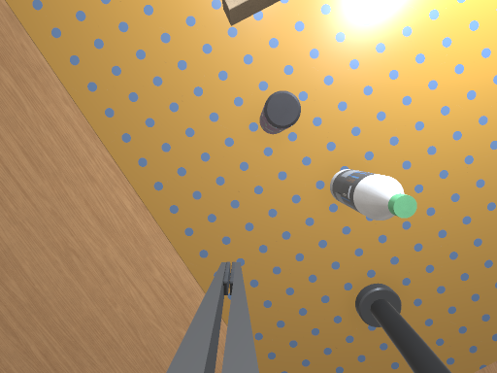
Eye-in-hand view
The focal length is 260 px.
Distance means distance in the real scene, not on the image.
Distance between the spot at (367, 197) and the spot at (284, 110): 173 mm
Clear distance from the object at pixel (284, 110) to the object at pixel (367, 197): 137 mm
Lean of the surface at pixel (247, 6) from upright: 1 deg
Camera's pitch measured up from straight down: 8 deg
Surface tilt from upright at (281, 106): 90 deg
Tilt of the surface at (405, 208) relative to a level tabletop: 0 deg
